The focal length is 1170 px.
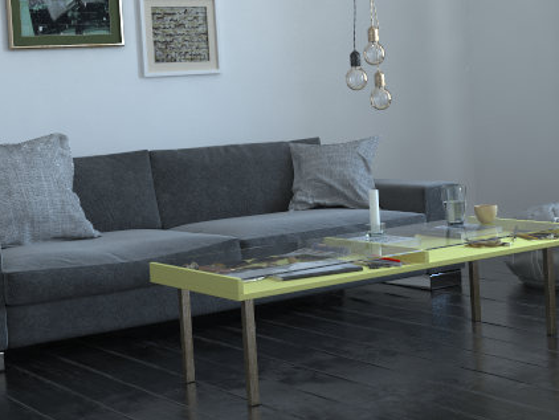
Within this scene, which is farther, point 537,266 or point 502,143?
point 502,143

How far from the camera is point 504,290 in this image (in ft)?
17.1

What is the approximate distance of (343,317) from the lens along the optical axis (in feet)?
16.0

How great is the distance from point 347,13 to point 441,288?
1814mm

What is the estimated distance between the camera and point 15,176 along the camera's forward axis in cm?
484

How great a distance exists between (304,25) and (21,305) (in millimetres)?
2546

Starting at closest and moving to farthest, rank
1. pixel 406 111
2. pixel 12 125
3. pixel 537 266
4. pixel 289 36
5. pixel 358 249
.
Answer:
pixel 537 266, pixel 12 125, pixel 289 36, pixel 406 111, pixel 358 249

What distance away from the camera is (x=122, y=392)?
3884 millimetres

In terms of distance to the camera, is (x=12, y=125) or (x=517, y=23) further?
(x=517, y=23)

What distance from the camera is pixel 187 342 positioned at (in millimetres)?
3930

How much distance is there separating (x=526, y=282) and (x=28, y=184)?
87.2 inches

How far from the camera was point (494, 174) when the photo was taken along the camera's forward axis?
22.2ft

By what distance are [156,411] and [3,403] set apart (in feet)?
1.87

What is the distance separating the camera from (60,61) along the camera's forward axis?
18.4ft

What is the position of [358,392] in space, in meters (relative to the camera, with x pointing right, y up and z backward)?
(0.25, -0.56, -3.63)

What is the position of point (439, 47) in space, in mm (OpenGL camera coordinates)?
(936, 956, -6756)

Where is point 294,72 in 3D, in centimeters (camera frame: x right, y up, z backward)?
(8, 74, -626)

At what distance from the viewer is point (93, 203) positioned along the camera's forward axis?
5.24 metres

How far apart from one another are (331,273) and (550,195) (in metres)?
3.03

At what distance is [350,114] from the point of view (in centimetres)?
645

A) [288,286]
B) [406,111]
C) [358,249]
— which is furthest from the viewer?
[358,249]

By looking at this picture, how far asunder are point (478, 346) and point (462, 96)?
299 centimetres

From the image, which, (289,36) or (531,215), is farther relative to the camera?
(289,36)
